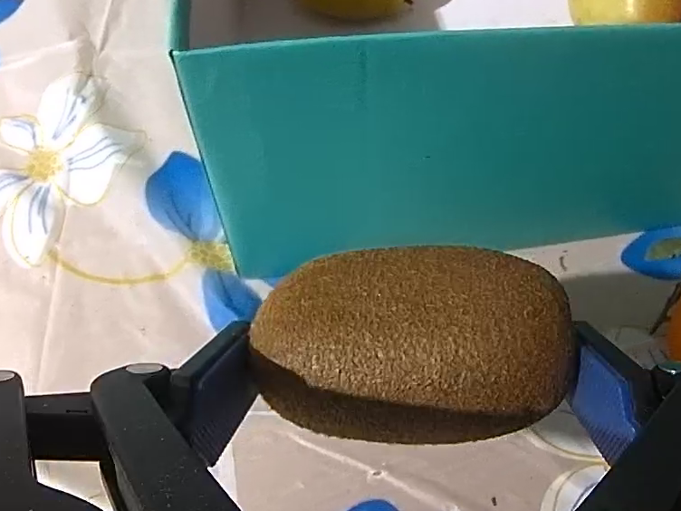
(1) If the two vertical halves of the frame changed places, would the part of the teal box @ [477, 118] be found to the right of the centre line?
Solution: No.
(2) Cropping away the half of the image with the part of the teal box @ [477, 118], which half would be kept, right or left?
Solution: Left.
